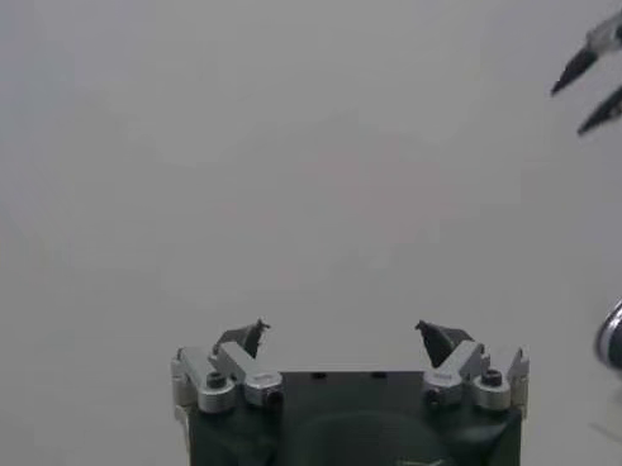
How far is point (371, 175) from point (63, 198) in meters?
0.427

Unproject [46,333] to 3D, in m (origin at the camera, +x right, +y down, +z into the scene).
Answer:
(-0.345, 0.131, 0.545)

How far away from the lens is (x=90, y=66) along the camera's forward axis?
0.598 meters

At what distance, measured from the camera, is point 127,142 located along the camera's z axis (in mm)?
588

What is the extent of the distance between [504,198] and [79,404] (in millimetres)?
641

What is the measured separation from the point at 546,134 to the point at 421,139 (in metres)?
0.193

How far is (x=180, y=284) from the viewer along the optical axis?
56.2 centimetres

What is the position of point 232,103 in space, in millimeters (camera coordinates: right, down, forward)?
(-112, -186, 600)

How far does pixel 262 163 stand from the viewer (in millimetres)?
589

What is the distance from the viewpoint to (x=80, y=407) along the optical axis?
530 mm

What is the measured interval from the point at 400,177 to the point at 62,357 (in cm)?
51.2

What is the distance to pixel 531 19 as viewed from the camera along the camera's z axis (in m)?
0.640

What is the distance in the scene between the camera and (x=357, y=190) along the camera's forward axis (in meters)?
0.588

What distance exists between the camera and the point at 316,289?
1.859 ft

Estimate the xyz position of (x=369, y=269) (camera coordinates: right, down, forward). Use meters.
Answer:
(0.081, 0.050, 0.573)

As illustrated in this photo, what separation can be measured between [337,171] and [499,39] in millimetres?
332

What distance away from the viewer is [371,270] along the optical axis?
0.573 metres

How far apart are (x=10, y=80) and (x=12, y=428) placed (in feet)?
1.535
